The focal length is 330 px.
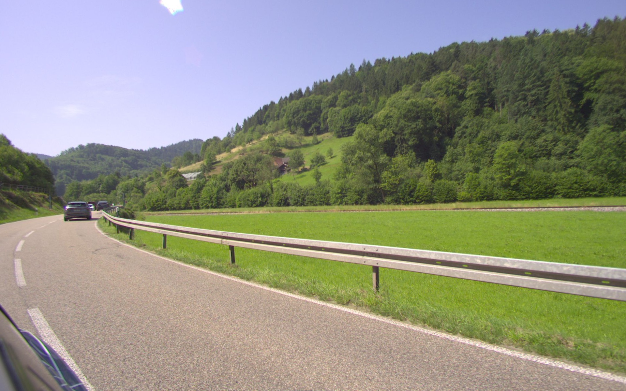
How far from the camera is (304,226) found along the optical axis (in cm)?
4190

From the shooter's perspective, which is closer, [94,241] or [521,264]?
[94,241]

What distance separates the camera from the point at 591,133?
227ft

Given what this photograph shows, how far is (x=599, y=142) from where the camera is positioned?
68.7 meters

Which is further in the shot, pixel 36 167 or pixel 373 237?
pixel 36 167

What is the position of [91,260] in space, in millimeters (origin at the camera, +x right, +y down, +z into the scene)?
(-5936, 1753, 8926)

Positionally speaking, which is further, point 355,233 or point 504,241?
point 355,233

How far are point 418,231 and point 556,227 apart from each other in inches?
435

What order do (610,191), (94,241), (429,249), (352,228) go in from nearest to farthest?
(94,241) → (429,249) → (352,228) → (610,191)

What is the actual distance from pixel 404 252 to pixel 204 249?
16.1 metres

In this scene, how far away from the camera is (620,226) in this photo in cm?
2602

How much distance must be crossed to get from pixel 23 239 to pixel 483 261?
2254 centimetres

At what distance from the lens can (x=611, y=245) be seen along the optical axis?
19503 millimetres

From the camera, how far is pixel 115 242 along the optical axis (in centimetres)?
1316

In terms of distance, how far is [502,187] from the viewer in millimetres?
79358

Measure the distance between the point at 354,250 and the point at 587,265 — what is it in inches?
502

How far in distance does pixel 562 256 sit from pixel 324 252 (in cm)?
1388

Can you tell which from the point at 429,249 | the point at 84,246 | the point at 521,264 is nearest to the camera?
the point at 84,246

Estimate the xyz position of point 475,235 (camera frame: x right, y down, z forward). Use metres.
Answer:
(13.40, 3.15, 25.97)

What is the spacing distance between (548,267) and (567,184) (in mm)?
69665

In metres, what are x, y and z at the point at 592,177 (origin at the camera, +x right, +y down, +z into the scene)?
(60.78, -3.63, 69.54)

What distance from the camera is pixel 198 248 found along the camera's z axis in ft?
91.5

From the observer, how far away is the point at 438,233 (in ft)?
91.7
